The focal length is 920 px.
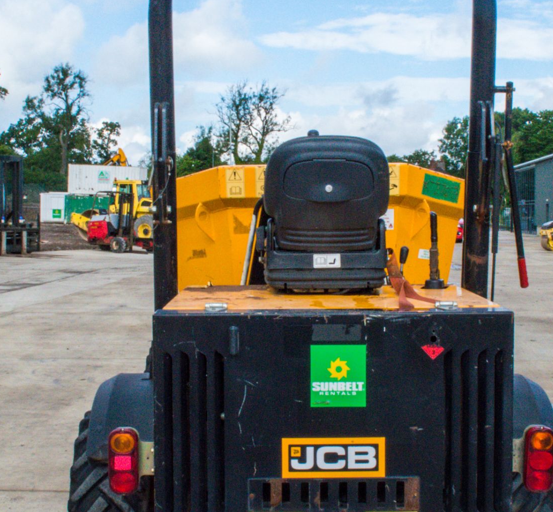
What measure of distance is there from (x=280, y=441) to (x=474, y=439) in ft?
2.03

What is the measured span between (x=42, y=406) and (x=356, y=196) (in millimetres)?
4970

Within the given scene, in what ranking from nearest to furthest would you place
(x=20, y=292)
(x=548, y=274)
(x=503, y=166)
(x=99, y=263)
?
(x=503, y=166) < (x=20, y=292) < (x=548, y=274) < (x=99, y=263)

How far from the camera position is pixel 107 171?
6803cm

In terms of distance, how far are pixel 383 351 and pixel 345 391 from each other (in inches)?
6.8

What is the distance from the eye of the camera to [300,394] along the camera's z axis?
289 centimetres

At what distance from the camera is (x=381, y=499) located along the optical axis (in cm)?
292

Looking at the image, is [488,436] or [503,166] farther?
[503,166]

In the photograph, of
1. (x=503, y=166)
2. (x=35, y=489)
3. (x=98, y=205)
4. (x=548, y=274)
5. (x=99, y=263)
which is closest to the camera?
(x=503, y=166)

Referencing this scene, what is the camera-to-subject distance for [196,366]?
9.58ft

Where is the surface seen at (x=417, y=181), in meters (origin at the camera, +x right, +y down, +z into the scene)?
(0.78, -0.41, 5.07)

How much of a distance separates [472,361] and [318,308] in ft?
1.70

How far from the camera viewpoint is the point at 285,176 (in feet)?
11.1

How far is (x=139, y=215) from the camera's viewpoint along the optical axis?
33.7 m

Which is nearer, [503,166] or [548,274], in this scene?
[503,166]

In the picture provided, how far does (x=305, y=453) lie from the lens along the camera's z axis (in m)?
2.91

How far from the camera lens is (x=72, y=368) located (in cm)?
925

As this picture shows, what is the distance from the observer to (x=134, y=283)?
19867 millimetres

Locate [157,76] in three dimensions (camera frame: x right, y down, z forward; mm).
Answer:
(-456, -688, 3556)

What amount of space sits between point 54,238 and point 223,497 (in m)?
39.9

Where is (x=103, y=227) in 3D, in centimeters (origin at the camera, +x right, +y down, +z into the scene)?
(-653, -110, 3542)

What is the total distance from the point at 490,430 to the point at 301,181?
1112mm

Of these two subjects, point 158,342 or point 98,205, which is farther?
point 98,205
